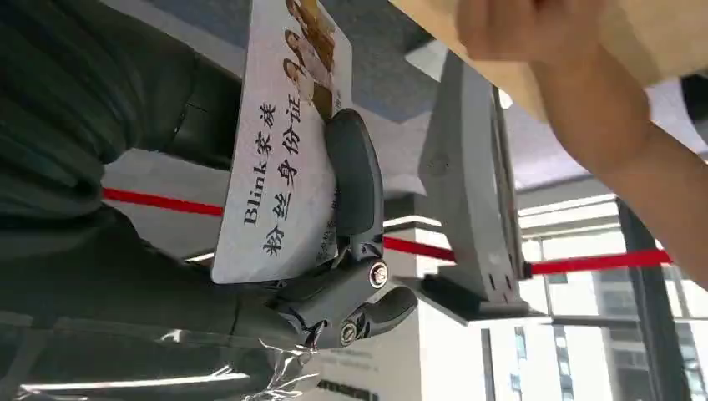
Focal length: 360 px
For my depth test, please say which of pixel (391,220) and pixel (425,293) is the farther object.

pixel (391,220)

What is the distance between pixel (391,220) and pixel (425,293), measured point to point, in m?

around 2.64 m

